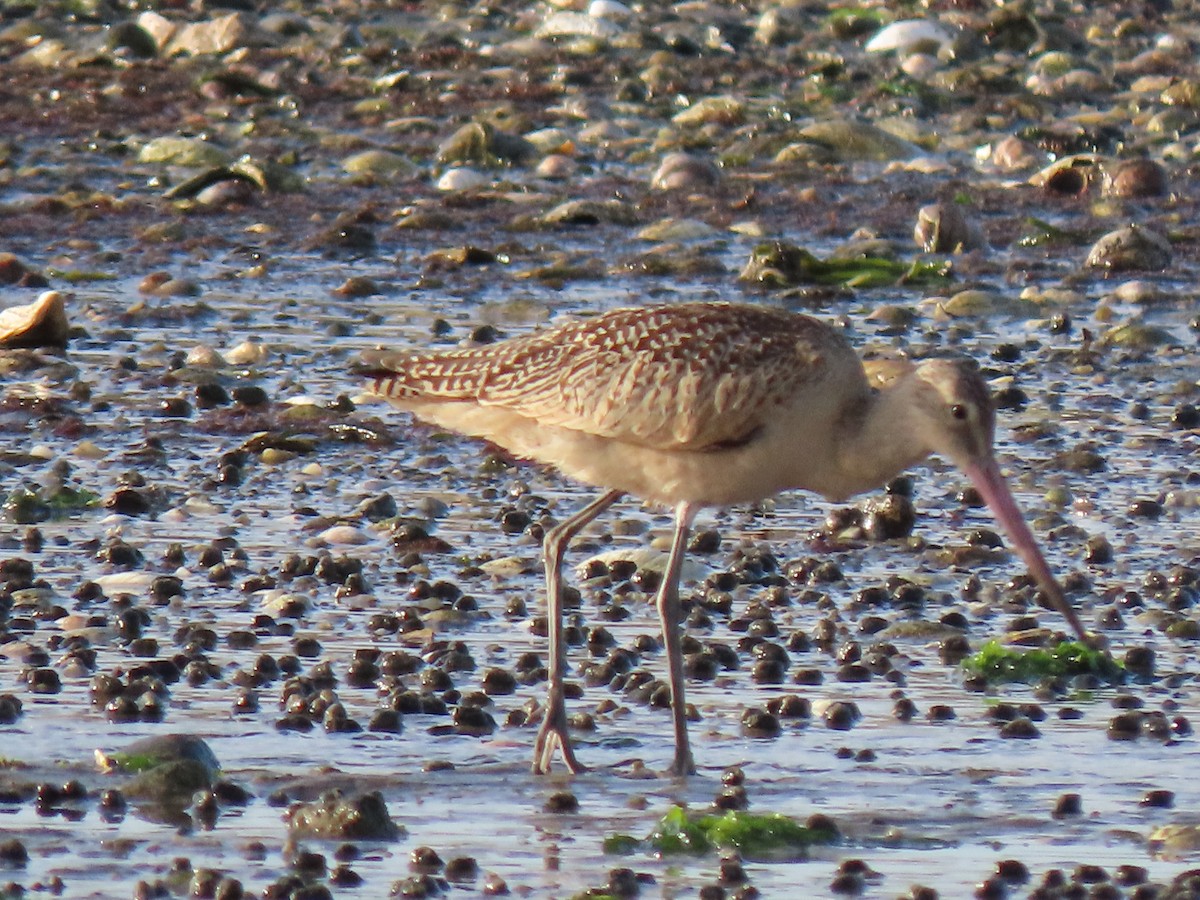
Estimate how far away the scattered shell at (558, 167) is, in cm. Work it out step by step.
Opposite edges: (535, 169), (576, 166)
Physical span: about 25.9 cm
Span in the image = sqrt((576 - 535)^2 + (169 - 166)^2) = 41 px
Focal length: about 2410 px
Distance = focal length * physical span / span in the image = 2410 * 25.9 / 41 = 1522.4 cm
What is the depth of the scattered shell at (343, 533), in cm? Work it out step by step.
Opposite edges: (318, 536), (367, 537)
Physical span: about 17.2 cm
Span in the image = sqrt((367 - 318)^2 + (537 - 536)^2) = 49 px
Distance = focal length * physical span / span in the image = 2410 * 17.2 / 49 = 846.0 cm
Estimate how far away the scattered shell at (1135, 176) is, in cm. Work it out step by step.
Opposite edges: (1105, 181), (1166, 178)
Physical span: about 36.7 cm
Span in the image = sqrt((1166 - 1105)^2 + (181 - 178)^2) = 61 px
Distance = focal length * physical span / span in the image = 2410 * 36.7 / 61 = 1450.0 cm
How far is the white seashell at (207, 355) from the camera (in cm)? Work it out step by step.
Opposite edges: (184, 360), (225, 363)
Physical span: about 18.0 cm
Span in the image = sqrt((225 - 184)^2 + (363 - 360)^2) = 41 px
Distance = focal length * physical span / span in the image = 2410 * 18.0 / 41 = 1058.0 cm
